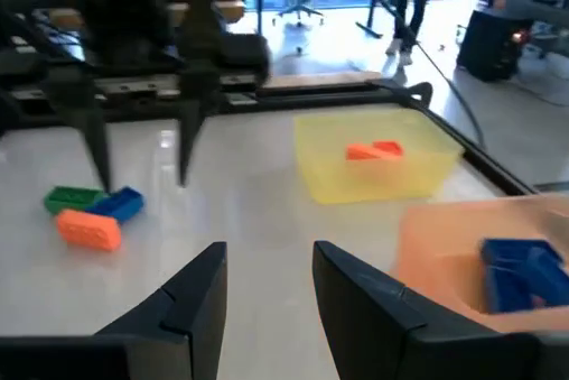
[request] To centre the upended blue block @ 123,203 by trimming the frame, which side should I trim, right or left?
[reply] Right.
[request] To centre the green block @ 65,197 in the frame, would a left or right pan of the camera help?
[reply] Left.
